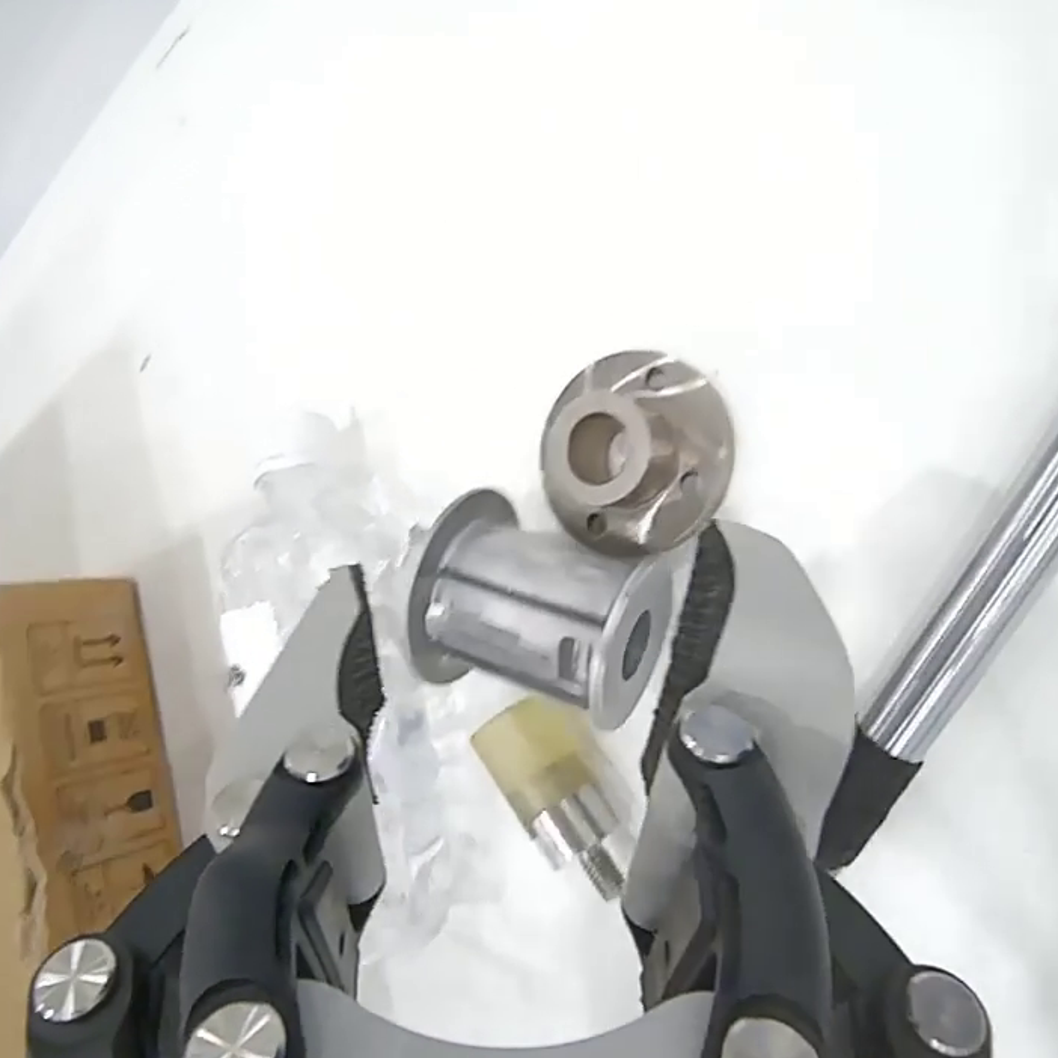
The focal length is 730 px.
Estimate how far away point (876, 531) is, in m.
0.169
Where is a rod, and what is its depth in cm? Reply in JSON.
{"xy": [1033, 535], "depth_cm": 14.5}
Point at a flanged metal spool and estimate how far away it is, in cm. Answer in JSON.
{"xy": [520, 626], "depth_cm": 17.1}
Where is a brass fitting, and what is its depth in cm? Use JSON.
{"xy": [558, 791], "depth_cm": 20.2}
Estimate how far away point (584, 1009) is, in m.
0.226
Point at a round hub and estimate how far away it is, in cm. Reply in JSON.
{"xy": [641, 449], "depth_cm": 17.5}
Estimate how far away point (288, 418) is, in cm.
30.2
